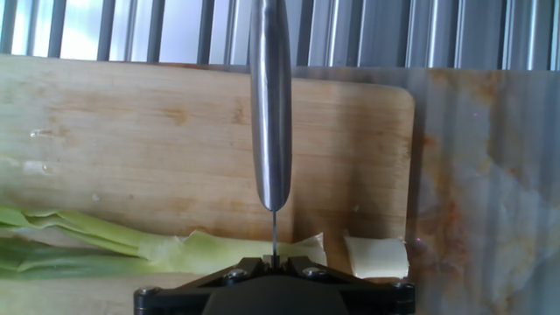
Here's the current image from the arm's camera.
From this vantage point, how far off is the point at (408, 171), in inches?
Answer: Roughly 11.7 inches.
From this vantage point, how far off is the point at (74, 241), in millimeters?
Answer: Roughly 296 millimeters.
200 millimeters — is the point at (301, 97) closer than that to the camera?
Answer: No.
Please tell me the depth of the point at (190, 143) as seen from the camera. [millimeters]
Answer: Roughly 299 millimeters.
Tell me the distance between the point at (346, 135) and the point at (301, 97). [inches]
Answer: Roughly 1.7 inches.
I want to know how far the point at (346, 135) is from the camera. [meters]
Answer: Roughly 0.299 meters.
